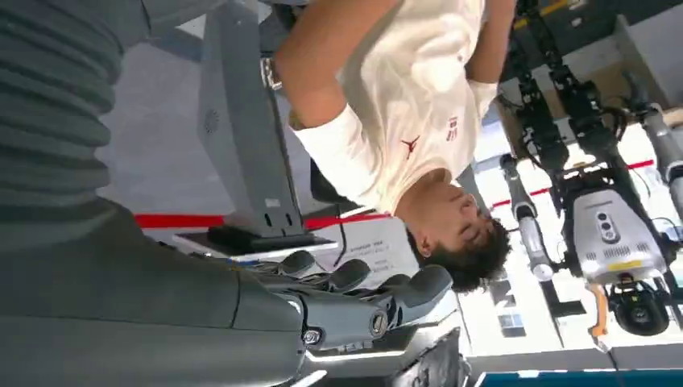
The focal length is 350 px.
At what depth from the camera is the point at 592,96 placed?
1.609 m
